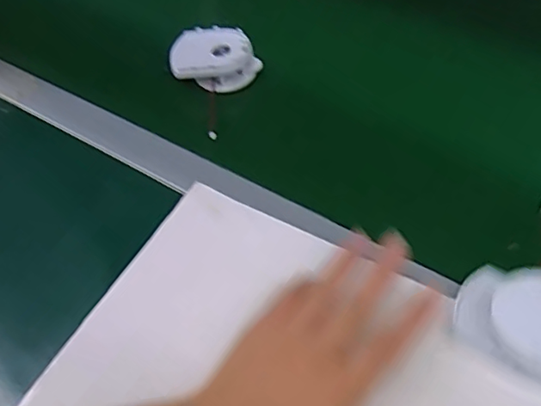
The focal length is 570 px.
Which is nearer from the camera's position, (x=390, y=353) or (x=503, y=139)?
(x=390, y=353)

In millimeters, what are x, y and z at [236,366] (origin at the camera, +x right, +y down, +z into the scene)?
(-21, 99, 351)

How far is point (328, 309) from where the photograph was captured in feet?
1.219

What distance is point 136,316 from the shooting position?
1.395 ft

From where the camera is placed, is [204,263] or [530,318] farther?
[204,263]

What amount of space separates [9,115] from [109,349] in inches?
10.07

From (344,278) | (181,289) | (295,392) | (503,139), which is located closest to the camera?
(295,392)

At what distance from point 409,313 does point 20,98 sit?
419mm

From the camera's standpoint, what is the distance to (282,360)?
1.161 feet

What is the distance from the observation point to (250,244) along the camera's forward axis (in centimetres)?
45.5

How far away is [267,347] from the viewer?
0.357 meters

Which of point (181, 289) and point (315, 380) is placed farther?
point (181, 289)

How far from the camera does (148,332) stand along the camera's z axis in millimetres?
425

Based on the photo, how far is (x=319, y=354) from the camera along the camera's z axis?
14.04 inches

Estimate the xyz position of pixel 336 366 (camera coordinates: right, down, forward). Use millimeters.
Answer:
(40, 99, 353)

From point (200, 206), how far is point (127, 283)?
8.3 centimetres

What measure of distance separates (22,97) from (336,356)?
39.7 centimetres

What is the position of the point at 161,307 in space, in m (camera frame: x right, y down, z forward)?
(-0.083, 0.079, 0.432)

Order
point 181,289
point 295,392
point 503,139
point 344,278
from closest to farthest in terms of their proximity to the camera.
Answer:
point 295,392
point 344,278
point 181,289
point 503,139

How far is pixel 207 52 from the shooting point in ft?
1.831

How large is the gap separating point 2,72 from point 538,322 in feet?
1.736

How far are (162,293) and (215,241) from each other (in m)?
0.057

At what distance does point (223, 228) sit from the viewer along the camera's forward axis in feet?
1.496
